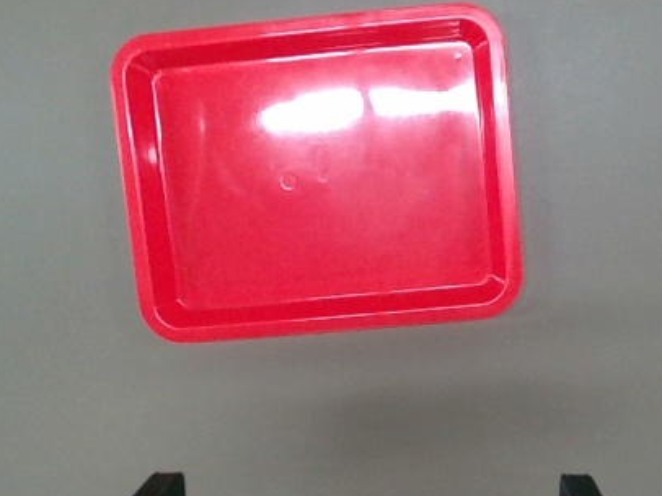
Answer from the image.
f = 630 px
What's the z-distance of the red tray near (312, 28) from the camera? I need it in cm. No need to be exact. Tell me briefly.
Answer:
The camera is separated from the red tray near (312, 28) by 51 cm.
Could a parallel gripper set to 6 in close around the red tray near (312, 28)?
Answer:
no
